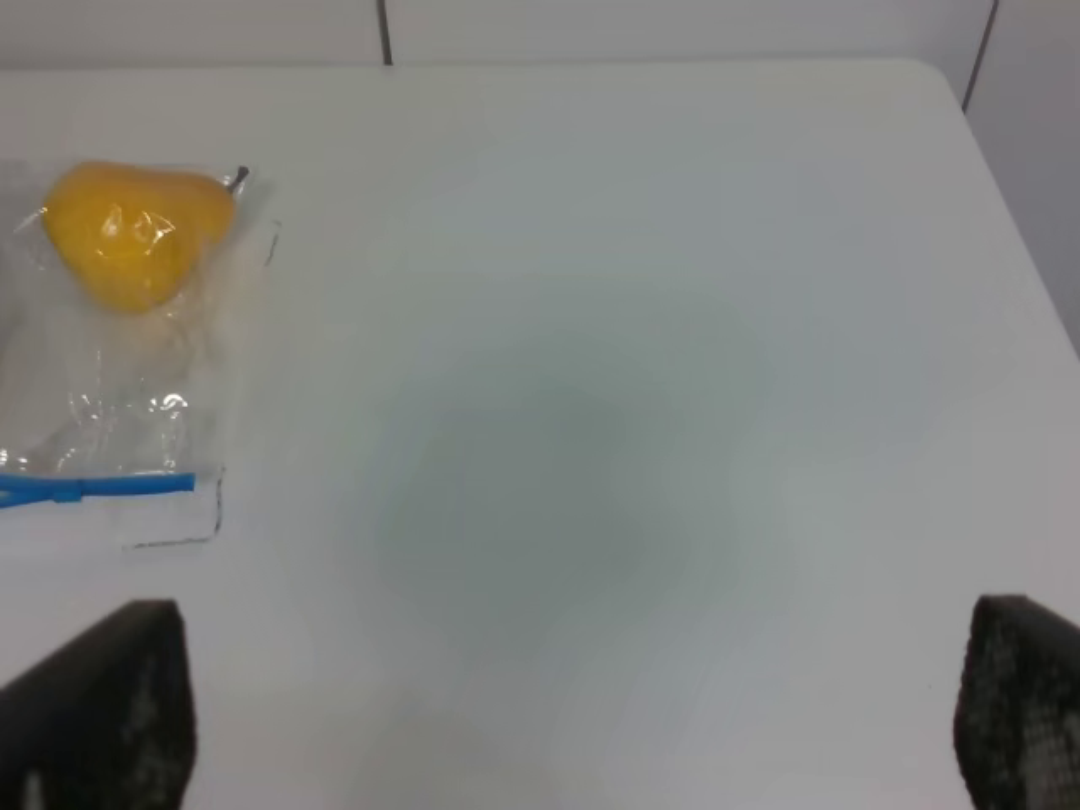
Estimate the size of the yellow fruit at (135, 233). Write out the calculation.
Actual span ≈ 7.7 cm
Edge pixels: (126, 312), (144, 168)
Apparent span = sqrt((144 - 126)^2 + (312 - 168)^2) = 145 px
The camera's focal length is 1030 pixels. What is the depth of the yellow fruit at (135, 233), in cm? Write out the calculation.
Distance from the camera = focal length * actual span / apparent span = 1030 * 7.7 / 145 = 54.7 cm
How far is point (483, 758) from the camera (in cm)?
38.2
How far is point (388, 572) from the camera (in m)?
0.432
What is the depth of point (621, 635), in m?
0.413
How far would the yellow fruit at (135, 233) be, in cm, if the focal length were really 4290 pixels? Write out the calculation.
Distance from the camera = focal length * actual span / apparent span = 4290 * 7.7 / 145 = 227.8 cm
